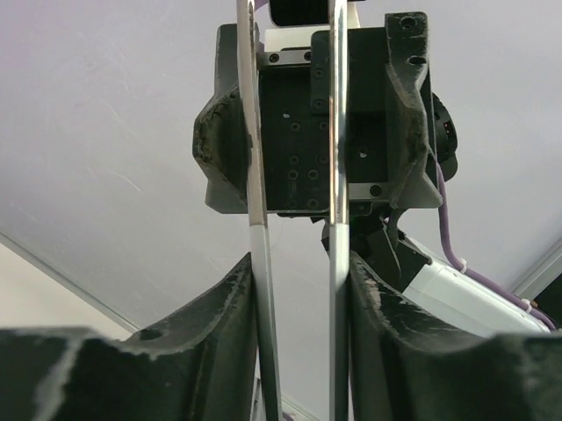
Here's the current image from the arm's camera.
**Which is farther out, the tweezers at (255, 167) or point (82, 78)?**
Point (82, 78)

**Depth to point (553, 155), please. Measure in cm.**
Roughly 62.4 cm

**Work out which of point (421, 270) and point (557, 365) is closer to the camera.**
Point (557, 365)

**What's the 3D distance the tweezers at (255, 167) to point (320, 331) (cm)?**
Roughly 62.7 cm

